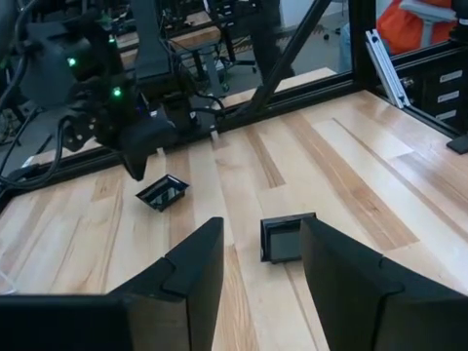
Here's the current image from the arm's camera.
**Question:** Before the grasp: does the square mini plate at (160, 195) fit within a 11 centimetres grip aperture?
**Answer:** Yes

